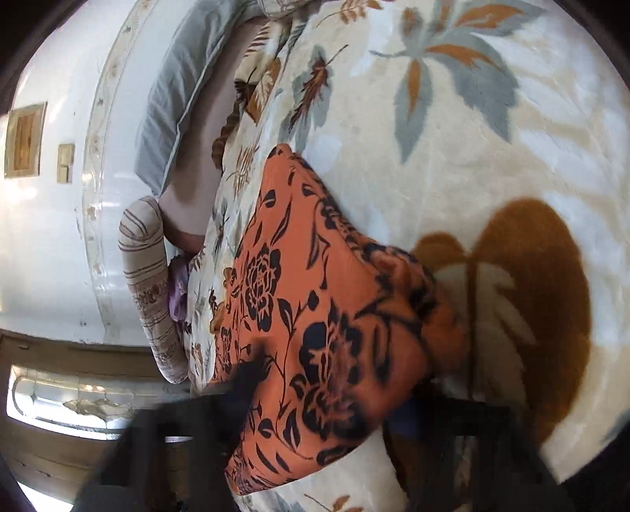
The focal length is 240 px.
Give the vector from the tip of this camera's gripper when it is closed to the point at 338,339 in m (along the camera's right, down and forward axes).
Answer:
(0.008, -0.009, -0.024)

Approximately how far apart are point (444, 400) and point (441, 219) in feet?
0.265

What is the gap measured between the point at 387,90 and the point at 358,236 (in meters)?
0.109

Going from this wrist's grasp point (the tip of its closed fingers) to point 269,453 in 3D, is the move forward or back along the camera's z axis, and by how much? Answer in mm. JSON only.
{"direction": "forward", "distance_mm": 23}

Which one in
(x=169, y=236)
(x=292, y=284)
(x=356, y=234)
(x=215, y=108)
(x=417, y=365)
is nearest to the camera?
(x=417, y=365)

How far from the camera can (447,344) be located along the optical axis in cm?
7.8

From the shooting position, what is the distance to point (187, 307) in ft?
2.482

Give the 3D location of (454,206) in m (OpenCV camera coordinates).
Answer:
(0.059, -0.031, 0.091)

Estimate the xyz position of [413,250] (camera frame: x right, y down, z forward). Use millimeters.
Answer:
(45, -13, 109)

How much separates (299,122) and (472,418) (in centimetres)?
29.4

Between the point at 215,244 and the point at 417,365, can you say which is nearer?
the point at 417,365

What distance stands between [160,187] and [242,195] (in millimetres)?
305

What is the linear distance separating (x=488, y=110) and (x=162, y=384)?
1544mm

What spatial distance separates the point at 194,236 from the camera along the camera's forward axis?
66.1cm

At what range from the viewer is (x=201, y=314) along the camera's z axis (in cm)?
64.1

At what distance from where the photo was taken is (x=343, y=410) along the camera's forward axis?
9.2cm

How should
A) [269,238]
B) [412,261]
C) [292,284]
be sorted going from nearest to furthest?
[412,261] < [292,284] < [269,238]

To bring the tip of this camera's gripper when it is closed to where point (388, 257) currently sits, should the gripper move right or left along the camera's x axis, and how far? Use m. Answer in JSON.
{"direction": "right", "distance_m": 0.027}

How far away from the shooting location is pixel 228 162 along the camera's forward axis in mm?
497

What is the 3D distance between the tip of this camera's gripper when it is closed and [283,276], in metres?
0.062

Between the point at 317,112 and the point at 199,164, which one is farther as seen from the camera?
the point at 199,164

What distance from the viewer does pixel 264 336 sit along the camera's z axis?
0.625ft

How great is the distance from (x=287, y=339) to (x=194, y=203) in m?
0.602

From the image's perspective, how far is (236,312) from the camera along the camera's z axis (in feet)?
0.886

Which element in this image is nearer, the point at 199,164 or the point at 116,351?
the point at 199,164

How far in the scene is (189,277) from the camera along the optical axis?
0.717 meters

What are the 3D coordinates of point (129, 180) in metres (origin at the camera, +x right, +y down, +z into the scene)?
(-0.773, -0.393, 0.702)
